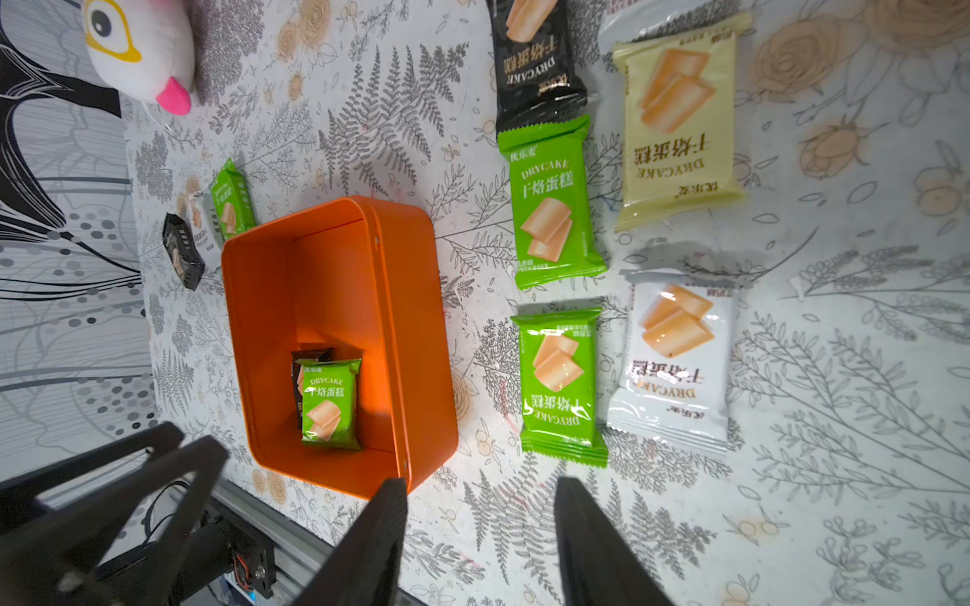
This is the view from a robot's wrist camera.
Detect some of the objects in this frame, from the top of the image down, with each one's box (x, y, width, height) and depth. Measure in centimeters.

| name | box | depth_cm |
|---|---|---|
| white plush toy | [82, 0, 113, 116] | 33.3 |
| black snack packet | [487, 0, 100, 132] | 18.0 |
| yellow snack packet | [613, 13, 138, 219] | 15.3 |
| green snack packet | [498, 116, 109, 173] | 18.8 |
| green snack packet | [212, 158, 45, 81] | 35.5 |
| white snack packet | [183, 190, 41, 83] | 38.8 |
| orange plastic box | [222, 196, 236, 303] | 28.4 |
| black snack packet | [162, 213, 43, 77] | 42.8 |
| white snack packet | [607, 271, 131, 182] | 16.4 |
| green snack packet | [510, 308, 98, 159] | 19.1 |
| black snack packet | [291, 347, 43, 85] | 30.2 |
| green snack packet | [298, 359, 63, 91] | 28.4 |

